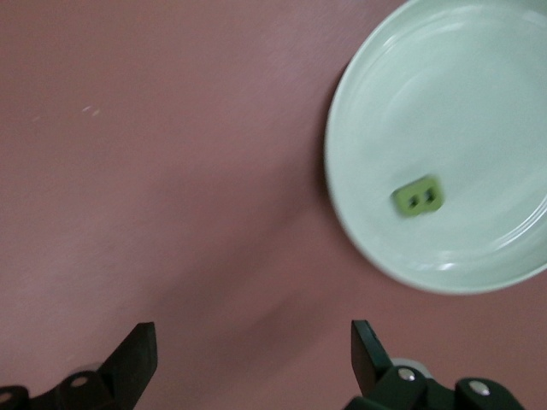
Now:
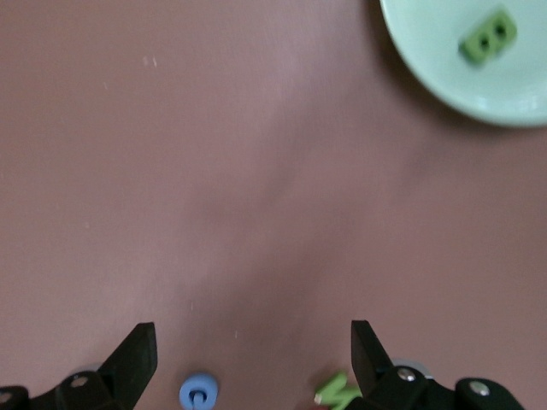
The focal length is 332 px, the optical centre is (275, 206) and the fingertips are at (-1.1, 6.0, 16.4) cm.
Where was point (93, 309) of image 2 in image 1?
out of view
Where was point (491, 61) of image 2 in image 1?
[417, 218]
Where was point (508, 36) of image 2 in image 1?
[435, 204]
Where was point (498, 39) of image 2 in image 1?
[426, 204]
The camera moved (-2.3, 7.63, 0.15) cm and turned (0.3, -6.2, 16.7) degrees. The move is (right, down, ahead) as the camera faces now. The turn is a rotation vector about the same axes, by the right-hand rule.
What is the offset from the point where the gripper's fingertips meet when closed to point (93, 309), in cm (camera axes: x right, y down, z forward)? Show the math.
Same point in image 1: out of view, so can't triangulate
Estimated depth ≈ 27.2 cm
Right of the camera ≈ -15.1 cm
Down from the camera ≈ 8.6 cm
From the fingertips = (right, down, depth) - fingertips = (-15.1, 8.6, 27.2) - (-1.1, 6.0, 16.4) = (-14.0, 2.6, 10.8) cm
Between the fingers? no
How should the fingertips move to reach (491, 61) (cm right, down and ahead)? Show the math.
Same point in image 1: (417, 218)
Lens distortion: small
With the camera's turn undone = (417, 218) rotated by (-0.3, 6.2, -16.7) degrees = (459, 171)
Disparity in y = 171 - 61 = 110 px
Pixels from centre = 171 - 206 = -35 px
Depth = (focal length · move down - pixels from centre · move ahead) / disparity = (332 · 7.63 - (-35) · 0.15) / 110 = (2533.16 - (-5.25)) / 110 = 2538.41 / 110 = 23.1 cm
Right of the camera ≈ 15.3 cm
Down from the camera ≈ -10.2 cm
From the fingertips = (right, down, depth) - fingertips = (15.3, -10.2, 23.1) - (-1.1, 6.0, 16.4) = (16.4, -16.2, 6.7) cm
Between the fingers? no
